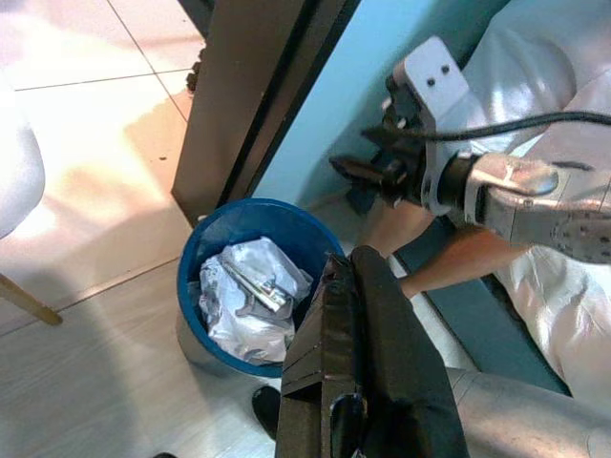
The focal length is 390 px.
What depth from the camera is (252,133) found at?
23.78 inches

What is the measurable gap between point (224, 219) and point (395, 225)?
1.073ft

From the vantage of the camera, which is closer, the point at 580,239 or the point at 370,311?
the point at 370,311

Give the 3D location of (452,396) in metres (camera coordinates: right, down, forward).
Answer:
(0.023, 0.028, 0.064)

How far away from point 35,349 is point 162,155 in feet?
1.650

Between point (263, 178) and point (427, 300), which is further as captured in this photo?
point (427, 300)

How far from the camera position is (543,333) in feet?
2.814

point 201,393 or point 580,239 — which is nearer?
point 580,239

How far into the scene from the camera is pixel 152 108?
3.321 ft

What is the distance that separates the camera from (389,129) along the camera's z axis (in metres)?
0.275

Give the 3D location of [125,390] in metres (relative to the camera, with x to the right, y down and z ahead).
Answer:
(-0.340, 0.296, 0.707)

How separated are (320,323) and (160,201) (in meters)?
0.907

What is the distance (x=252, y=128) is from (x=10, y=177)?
0.312 metres

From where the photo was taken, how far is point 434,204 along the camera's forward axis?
30.2 centimetres

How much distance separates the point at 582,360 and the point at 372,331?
97.9cm

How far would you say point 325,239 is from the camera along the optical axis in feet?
2.328

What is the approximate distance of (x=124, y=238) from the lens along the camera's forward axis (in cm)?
83.5

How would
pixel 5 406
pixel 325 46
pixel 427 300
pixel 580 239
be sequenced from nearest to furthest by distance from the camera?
pixel 580 239
pixel 325 46
pixel 5 406
pixel 427 300

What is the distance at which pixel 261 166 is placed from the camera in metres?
0.633

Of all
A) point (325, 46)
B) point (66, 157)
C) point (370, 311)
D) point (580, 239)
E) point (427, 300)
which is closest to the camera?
point (370, 311)

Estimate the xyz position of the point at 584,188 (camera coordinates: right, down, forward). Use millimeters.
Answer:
(168, -25, 238)

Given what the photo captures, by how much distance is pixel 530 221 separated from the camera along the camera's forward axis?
25.9 centimetres

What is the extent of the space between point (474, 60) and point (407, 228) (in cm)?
31.7
